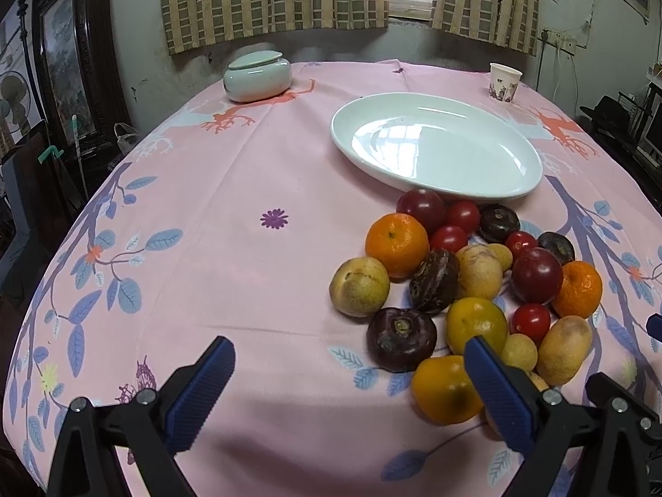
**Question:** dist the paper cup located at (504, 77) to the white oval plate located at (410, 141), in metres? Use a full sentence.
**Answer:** The straight-line distance between the paper cup located at (504, 77) and the white oval plate located at (410, 141) is 0.335 metres.

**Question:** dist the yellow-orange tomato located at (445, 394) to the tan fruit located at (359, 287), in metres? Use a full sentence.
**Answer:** The straight-line distance between the yellow-orange tomato located at (445, 394) and the tan fruit located at (359, 287) is 0.076 metres.

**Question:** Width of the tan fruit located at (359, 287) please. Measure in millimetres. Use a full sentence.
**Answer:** Edge to edge, the tan fruit located at (359, 287) spans 34 millimetres.

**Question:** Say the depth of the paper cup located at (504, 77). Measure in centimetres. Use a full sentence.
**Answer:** The camera is separated from the paper cup located at (504, 77) by 41.4 centimetres.

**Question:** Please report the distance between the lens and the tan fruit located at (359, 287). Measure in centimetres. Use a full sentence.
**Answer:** The camera is separated from the tan fruit located at (359, 287) by 15.9 centimetres.

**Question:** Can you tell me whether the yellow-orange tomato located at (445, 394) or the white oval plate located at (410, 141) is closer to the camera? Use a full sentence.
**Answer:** Of the yellow-orange tomato located at (445, 394) and the white oval plate located at (410, 141), the lower depth value goes to the yellow-orange tomato.

